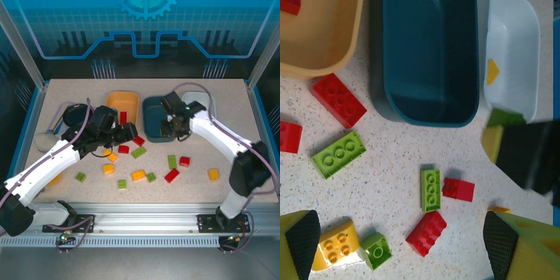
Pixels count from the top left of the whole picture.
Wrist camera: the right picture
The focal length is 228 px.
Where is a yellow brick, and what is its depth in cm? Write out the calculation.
Pixel: (493, 68)
Edge pixels: (492, 82), (494, 60)
Size in the image = √((494 - 492)² + (82 - 60)²) = 22 px
Physical size ≈ 4.2 cm
Distance = focal length · physical size / size in the image = 228 · 4.2 / 22 = 43.5 cm
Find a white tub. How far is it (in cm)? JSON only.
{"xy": [515, 35], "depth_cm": 48.2}
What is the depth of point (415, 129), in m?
0.355
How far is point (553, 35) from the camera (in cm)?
65.2
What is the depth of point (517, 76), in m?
0.472
